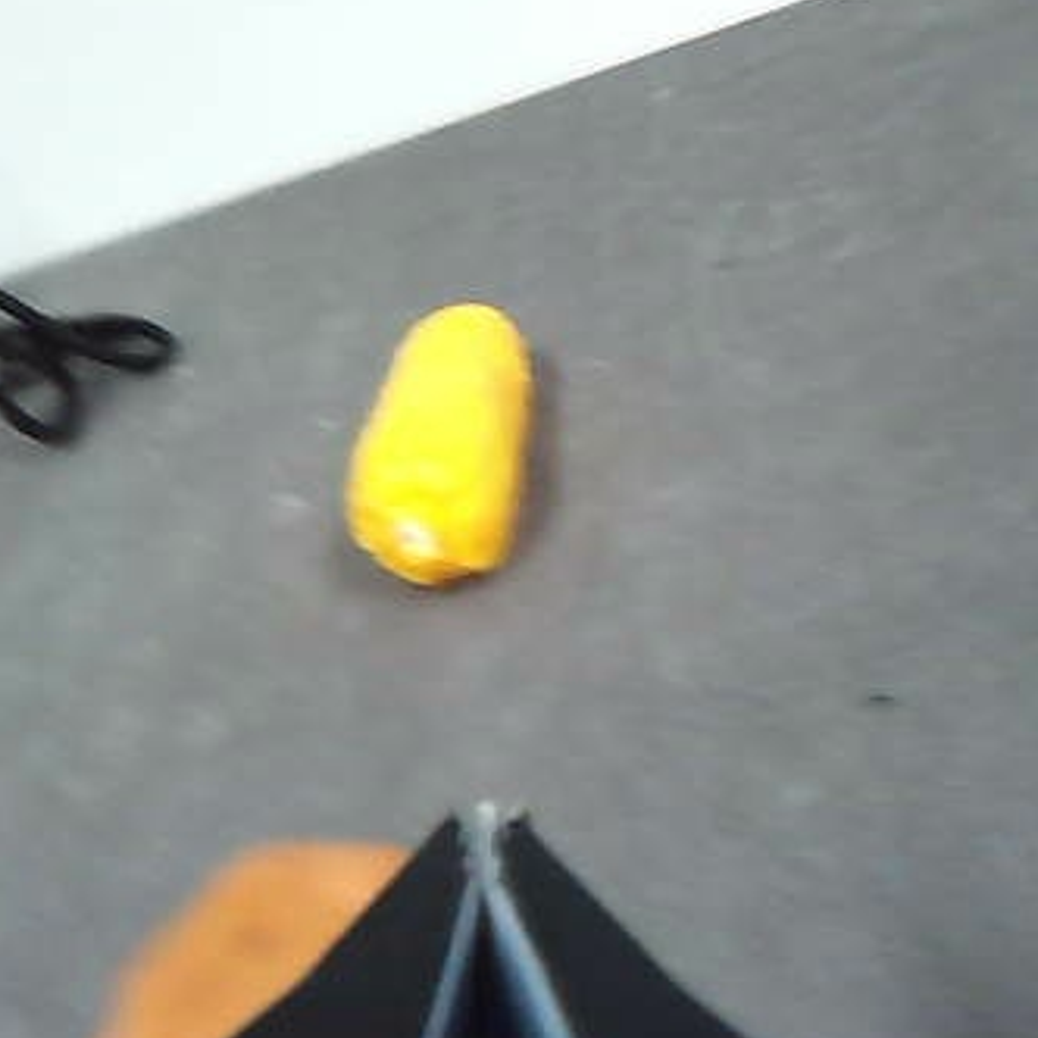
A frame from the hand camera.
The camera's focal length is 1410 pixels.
Prompt: What's the grasp width for the corn?
Response: approximately 1.8 inches

